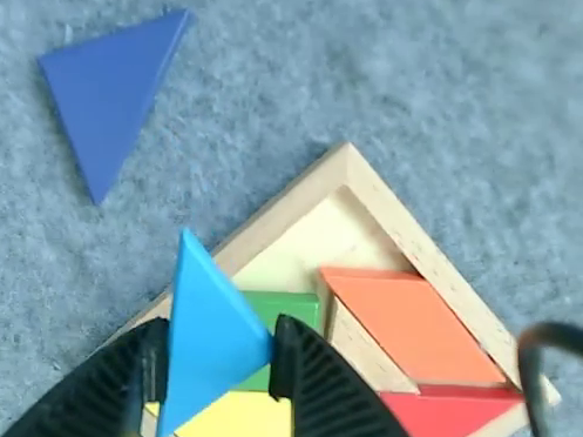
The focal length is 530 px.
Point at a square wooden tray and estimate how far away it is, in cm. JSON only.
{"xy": [358, 168], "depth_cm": 15.9}
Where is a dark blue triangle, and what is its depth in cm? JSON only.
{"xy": [112, 93], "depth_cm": 15.2}
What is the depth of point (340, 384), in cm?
10.0
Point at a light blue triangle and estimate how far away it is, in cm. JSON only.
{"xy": [211, 328], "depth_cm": 11.6}
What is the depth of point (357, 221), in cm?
17.1
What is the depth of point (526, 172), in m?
0.167
